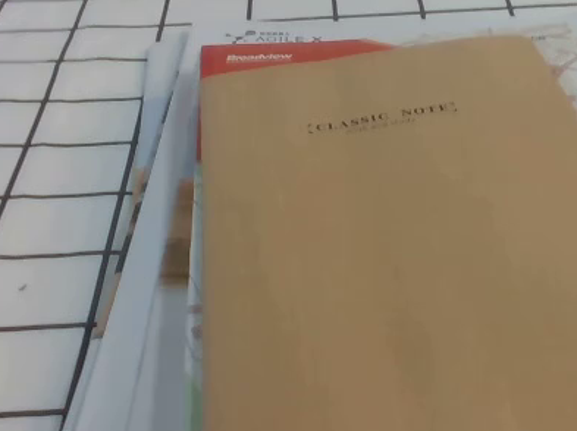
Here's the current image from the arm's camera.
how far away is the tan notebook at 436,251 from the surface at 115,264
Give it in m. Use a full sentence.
From the surface at 115,264 to the tan notebook at 436,251 it is 0.130 meters.
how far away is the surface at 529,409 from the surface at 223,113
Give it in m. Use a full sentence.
From the surface at 223,113 to the surface at 529,409 it is 0.185 meters.
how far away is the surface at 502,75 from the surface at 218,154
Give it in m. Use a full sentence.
From the surface at 218,154 to the surface at 502,75 it is 0.119 meters.
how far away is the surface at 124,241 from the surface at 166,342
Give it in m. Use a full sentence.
From the surface at 166,342 to the surface at 124,241 it is 0.075 meters.
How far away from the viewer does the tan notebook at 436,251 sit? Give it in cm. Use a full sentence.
The tan notebook at 436,251 is at a depth of 27.8 centimeters.
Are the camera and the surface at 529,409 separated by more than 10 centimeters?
Yes.
